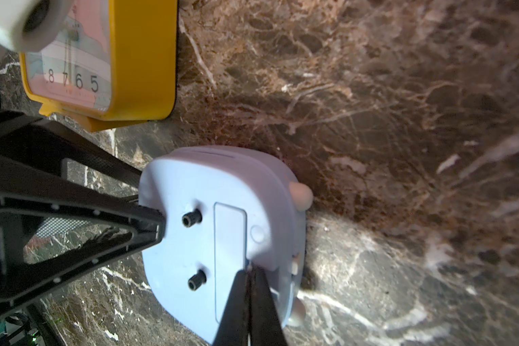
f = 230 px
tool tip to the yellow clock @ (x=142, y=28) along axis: 0.083 m
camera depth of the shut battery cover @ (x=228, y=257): 0.112 m
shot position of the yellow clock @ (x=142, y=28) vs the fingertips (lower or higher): higher
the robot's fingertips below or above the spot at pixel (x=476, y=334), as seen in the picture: above
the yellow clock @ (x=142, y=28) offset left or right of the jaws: left by 0.061 m
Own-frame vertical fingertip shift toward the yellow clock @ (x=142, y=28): up
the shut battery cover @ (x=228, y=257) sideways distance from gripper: left by 0.010 m
